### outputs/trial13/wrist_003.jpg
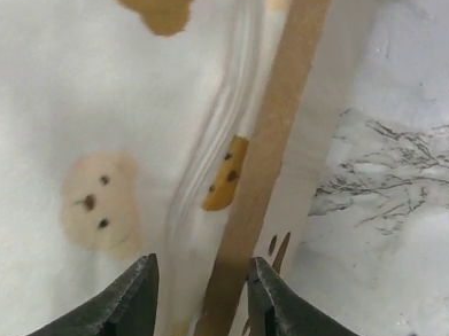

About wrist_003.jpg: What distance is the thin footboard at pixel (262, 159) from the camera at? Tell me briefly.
About 0.150 meters from the camera.
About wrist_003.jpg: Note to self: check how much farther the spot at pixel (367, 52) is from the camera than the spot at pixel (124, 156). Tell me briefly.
Around 0.123 meters, I think.
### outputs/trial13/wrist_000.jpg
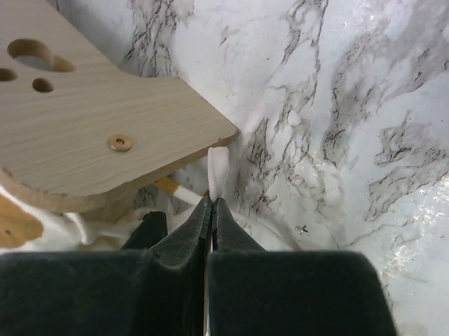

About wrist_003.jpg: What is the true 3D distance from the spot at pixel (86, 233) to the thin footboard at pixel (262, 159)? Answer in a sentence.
They're about 0.064 meters apart.
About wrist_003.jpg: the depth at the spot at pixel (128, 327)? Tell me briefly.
Estimated at 0.099 meters.
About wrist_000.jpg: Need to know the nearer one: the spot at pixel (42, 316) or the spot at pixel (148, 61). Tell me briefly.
Looks like the spot at pixel (42, 316).
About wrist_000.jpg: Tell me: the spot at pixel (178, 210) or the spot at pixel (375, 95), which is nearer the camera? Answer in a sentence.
It's the spot at pixel (375, 95).
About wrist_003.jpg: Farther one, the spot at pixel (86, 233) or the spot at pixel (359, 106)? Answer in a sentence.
The spot at pixel (359, 106) is further.
